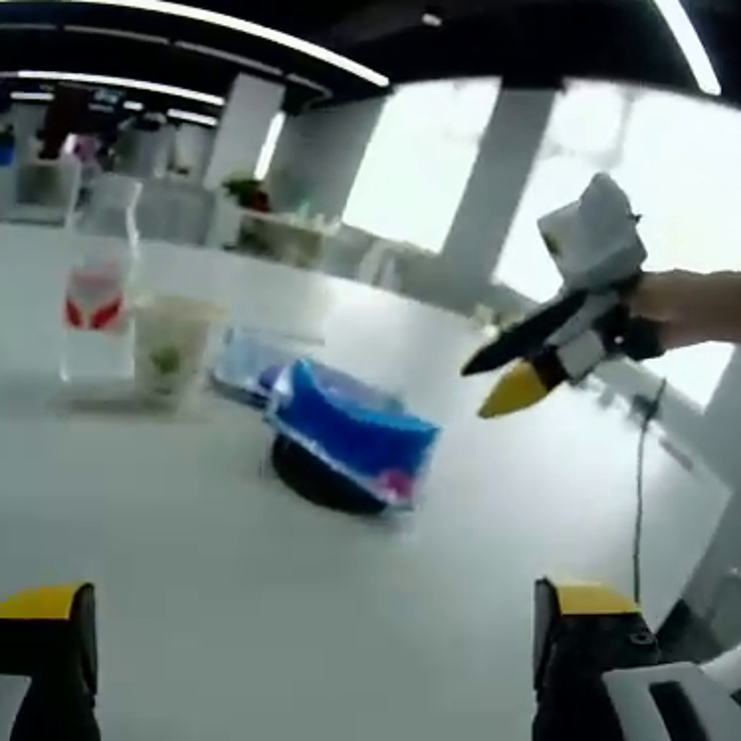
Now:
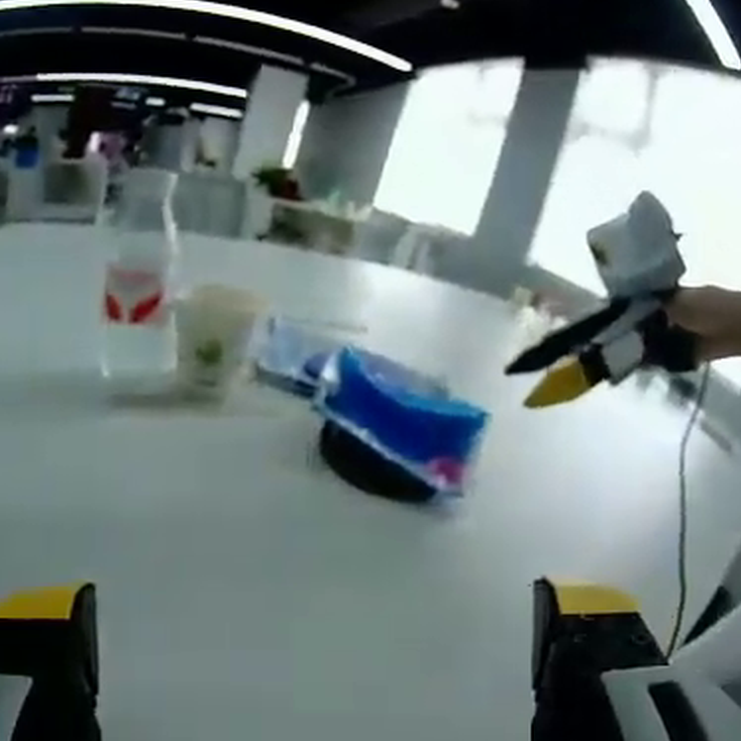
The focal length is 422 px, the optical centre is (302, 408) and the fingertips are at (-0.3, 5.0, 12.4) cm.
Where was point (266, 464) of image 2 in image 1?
[220, 474]
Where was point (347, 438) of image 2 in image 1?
[298, 451]
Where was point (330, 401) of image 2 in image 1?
[281, 413]
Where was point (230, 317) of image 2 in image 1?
[187, 326]
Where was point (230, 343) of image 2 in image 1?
[186, 352]
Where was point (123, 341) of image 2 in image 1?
[83, 347]
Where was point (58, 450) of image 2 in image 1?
[17, 452]
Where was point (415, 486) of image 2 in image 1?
[363, 499]
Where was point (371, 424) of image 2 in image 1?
[321, 437]
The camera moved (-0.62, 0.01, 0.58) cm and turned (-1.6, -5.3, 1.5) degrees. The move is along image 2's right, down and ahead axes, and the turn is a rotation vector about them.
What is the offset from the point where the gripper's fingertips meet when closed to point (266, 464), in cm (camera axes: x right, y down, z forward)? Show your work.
Match in image 1: (220, 474)
Lens distortion: small
Without the rotation = (220, 474) rotated by (1.6, 5.3, -1.5) degrees = (262, 463)
Disparity in x = 262 - 266 = -4 px, too small to triangulate
Estimated depth ≈ 29.4 cm
Right of the camera = (x - centre x) · depth / focal length = (266 - 302) · 29.4 / 422 = -2.5 cm
Down from the camera = (y - centre y) · depth / focal length = (464 - 408) · 29.4 / 422 = 3.9 cm
Offset = (right, down, depth) - fingertips = (-2.5, 3.9, 29.4) - (-0.3, 5.0, 12.4) = (-2.2, -1.1, 17.0) cm
Between the fingers? no
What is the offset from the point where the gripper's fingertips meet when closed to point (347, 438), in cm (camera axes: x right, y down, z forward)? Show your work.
Match in image 1: (298, 451)
Lens distortion: small
Without the rotation = (298, 451) rotated by (1.6, 5.3, -1.5) degrees = (338, 439)
Disparity in x = 338 - 347 = -9 px, too small to triangulate
Estimated depth ≈ 31.8 cm
Right of the camera = (x - centre x) · depth / focal length = (347 - 302) · 31.8 / 422 = 3.4 cm
Down from the camera = (y - centre y) · depth / focal length = (438 - 408) · 31.8 / 422 = 2.3 cm
Offset = (right, down, depth) - fingertips = (3.4, 2.3, 31.8) - (-0.3, 5.0, 12.4) = (3.7, -2.7, 19.4) cm
Between the fingers? no
